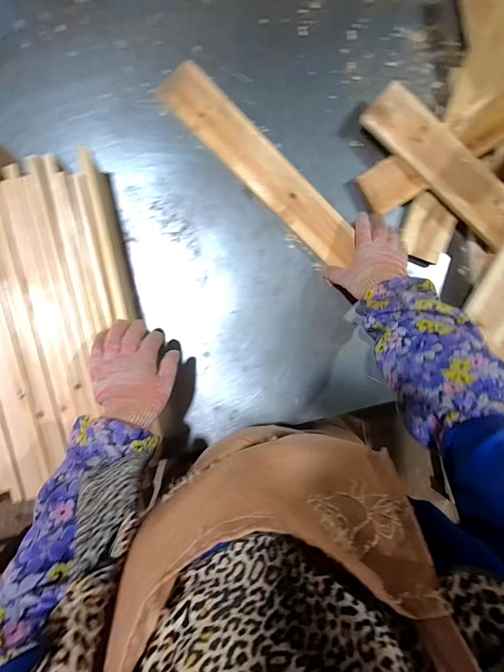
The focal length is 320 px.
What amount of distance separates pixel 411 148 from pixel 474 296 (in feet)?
0.914

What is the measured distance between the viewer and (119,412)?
0.412m

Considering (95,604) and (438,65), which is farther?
(438,65)

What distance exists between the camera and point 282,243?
0.587 metres

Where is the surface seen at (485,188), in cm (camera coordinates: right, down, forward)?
(38.8, -24.6, 53.6)

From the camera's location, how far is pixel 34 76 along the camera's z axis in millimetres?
518

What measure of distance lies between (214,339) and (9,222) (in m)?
0.346

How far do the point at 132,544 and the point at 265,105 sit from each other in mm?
656

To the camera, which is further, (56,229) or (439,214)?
(439,214)

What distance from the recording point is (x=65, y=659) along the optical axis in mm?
167

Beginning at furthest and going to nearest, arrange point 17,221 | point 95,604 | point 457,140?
point 457,140
point 17,221
point 95,604

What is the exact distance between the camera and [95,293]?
18.81 inches

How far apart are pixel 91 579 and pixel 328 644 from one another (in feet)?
0.486

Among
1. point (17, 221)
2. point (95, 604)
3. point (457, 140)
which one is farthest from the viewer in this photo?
point (457, 140)

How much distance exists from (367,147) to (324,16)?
0.740 feet

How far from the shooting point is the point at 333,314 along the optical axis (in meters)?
0.592

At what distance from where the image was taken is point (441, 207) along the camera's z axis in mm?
568

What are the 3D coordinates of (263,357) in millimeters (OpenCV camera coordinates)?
(20, 40, 593)

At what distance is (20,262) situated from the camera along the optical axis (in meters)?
0.463

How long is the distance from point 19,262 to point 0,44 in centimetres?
36.9

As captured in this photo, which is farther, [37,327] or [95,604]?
[37,327]

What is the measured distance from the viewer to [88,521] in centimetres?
26.1

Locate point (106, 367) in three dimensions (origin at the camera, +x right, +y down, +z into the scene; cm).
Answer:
(-19.4, 4.2, 43.0)
